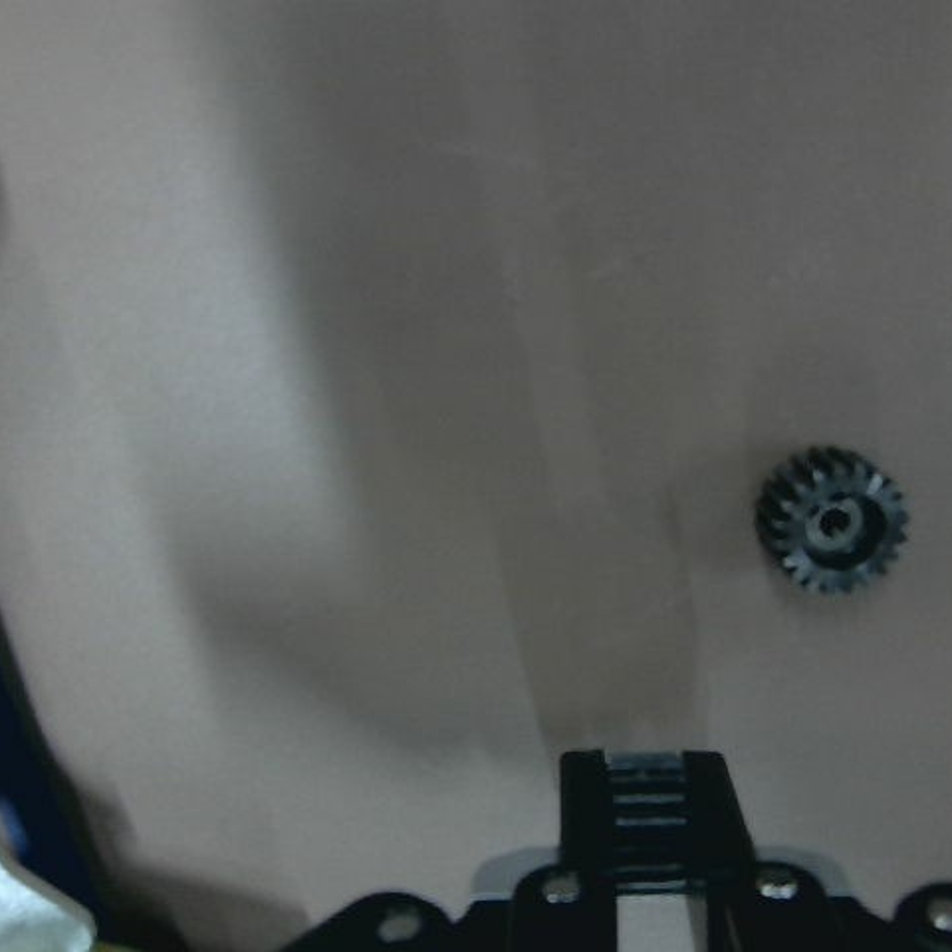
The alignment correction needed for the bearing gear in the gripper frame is 1 inch to the right and 2 inches up.
